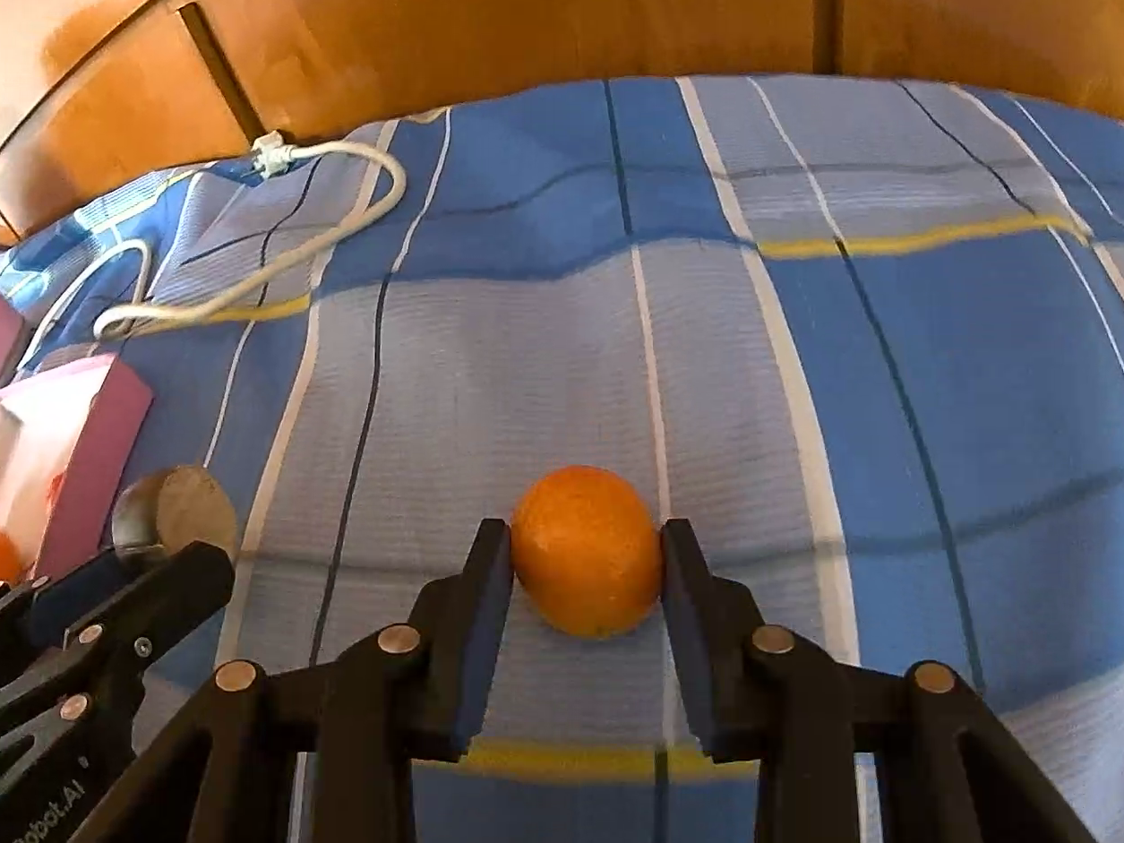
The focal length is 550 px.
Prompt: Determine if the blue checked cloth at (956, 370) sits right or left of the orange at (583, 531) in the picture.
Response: Right.

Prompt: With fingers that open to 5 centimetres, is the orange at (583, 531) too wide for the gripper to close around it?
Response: No.

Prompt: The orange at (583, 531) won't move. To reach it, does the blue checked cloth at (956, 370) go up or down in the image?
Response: Down.

